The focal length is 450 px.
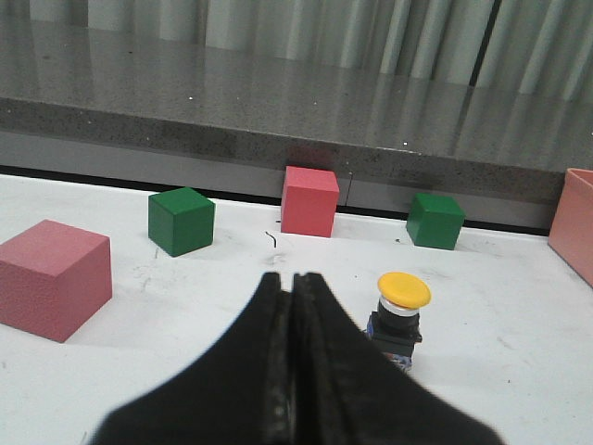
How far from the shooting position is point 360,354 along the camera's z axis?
0.08 meters

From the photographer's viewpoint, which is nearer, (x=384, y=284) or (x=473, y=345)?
(x=384, y=284)

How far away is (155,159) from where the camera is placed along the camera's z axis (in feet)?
1.84

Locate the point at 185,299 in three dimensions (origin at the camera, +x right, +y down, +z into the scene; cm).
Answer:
(-9.7, 8.5, 39.5)

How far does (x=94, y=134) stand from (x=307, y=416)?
1.755ft

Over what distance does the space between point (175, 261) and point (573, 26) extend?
3.853 ft

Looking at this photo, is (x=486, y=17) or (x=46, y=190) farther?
(x=486, y=17)

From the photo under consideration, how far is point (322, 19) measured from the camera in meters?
1.13

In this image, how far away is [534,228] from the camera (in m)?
0.61

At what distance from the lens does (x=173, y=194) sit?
1.528 ft

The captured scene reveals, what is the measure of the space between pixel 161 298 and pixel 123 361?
7.3 cm

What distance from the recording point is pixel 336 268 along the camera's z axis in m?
0.47

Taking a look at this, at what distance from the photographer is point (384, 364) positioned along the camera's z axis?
0.08 m

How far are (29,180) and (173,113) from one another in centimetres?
19.0

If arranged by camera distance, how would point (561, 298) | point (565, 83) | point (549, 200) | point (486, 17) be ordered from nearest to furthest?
point (561, 298) → point (549, 200) → point (486, 17) → point (565, 83)

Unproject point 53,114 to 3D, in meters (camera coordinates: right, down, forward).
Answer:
(-0.282, -0.101, 0.531)

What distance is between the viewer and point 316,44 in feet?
3.78

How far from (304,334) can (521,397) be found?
0.33m

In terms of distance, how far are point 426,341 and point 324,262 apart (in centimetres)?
13.4

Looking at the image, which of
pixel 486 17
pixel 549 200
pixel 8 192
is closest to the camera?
pixel 8 192

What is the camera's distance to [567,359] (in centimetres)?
39.7

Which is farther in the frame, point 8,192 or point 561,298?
point 8,192

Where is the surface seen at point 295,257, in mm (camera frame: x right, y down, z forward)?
(-2, 59, 482)
